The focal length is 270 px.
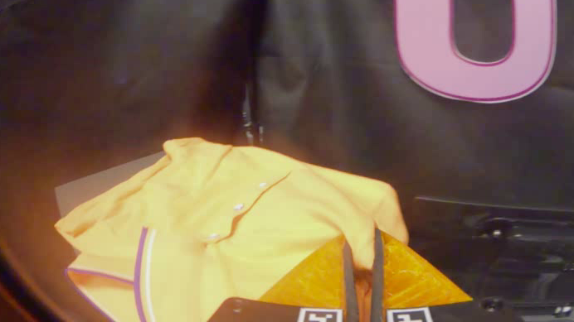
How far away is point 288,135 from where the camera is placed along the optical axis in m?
0.614

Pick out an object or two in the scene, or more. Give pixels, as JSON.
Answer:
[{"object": "yellow shirt", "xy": [208, 233]}, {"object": "dark washing machine", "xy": [540, 250]}]

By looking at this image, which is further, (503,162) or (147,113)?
(147,113)

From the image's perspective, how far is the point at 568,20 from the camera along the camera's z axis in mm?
159

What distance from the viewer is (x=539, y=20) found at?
0.629 feet

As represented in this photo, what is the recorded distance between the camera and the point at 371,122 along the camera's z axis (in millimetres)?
494

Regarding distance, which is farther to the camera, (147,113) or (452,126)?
(147,113)

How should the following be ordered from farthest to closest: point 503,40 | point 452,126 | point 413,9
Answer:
1. point 452,126
2. point 413,9
3. point 503,40

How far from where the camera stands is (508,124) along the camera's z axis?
1.014 ft

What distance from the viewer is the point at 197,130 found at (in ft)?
1.788

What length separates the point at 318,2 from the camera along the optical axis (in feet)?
1.437

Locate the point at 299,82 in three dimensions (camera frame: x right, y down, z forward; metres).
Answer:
(0.021, -0.185, 0.542)

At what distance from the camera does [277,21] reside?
0.489 m

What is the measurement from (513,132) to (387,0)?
1.097ft

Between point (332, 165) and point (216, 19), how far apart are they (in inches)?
16.98

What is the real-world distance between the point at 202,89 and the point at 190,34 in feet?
0.418

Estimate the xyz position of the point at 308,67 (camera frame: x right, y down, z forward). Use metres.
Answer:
(0.037, -0.215, 0.519)

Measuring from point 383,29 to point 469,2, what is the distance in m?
0.160
